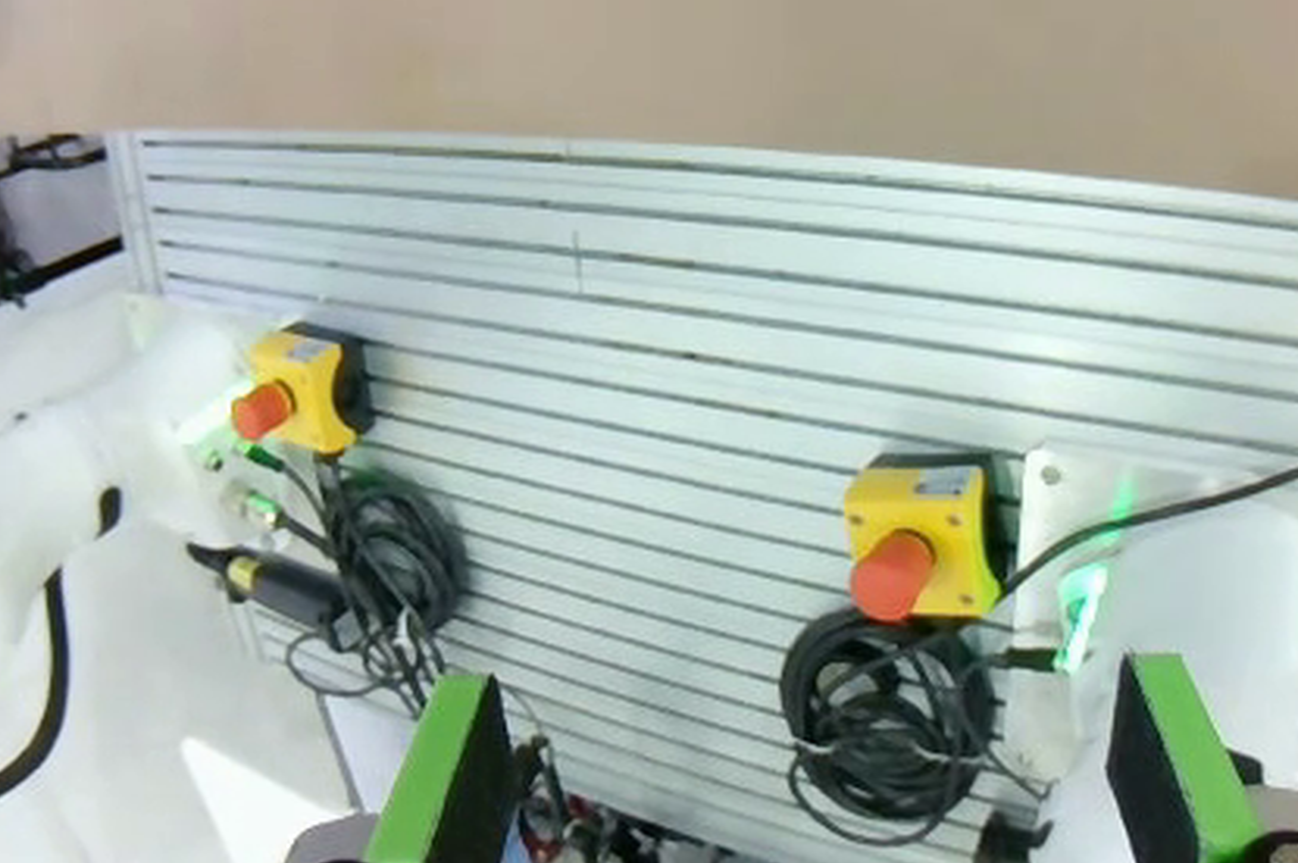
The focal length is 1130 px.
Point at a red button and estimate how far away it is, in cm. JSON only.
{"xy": [889, 580], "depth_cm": 57.0}
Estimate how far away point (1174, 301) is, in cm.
54.9
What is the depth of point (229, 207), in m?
0.834
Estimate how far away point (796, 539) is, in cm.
71.8
